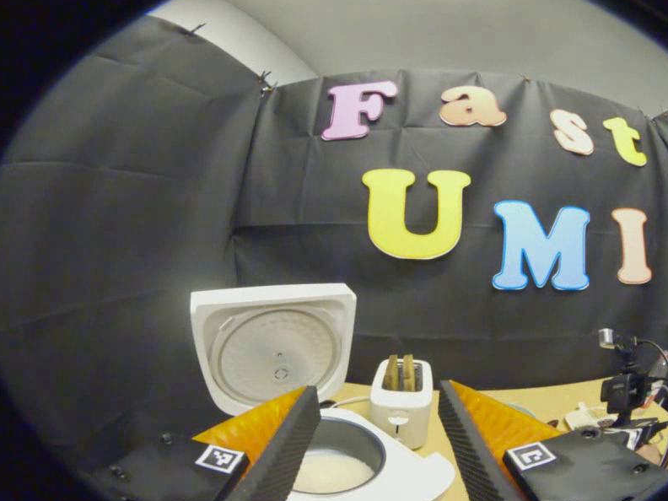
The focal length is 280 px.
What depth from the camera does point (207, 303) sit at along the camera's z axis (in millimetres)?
309

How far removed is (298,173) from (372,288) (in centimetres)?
56.9

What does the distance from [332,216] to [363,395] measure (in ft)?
2.285

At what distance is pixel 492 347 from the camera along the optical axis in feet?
2.380

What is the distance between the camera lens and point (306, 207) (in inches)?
38.21

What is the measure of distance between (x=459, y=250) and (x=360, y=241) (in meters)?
0.331

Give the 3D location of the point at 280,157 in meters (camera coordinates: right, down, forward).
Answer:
(-0.230, -0.435, 1.038)

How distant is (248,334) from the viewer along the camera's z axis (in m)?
0.356

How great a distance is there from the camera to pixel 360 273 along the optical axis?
2.926ft

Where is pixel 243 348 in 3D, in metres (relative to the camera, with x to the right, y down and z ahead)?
(-0.138, 0.159, 0.357)

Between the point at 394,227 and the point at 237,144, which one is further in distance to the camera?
the point at 237,144

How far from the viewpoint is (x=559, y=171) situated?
0.672 metres

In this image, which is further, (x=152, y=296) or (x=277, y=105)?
(x=277, y=105)

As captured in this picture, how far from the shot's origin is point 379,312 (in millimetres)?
860

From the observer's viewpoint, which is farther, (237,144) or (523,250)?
(237,144)

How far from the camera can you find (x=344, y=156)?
962mm

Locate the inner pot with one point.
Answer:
(340, 462)

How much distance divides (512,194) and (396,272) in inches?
20.02
